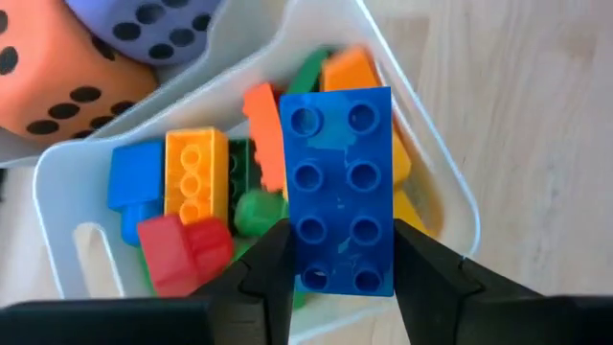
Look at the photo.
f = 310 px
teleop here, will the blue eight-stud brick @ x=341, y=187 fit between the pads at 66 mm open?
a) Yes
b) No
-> a) Yes
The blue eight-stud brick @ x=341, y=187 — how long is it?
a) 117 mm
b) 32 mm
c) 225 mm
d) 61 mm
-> d) 61 mm
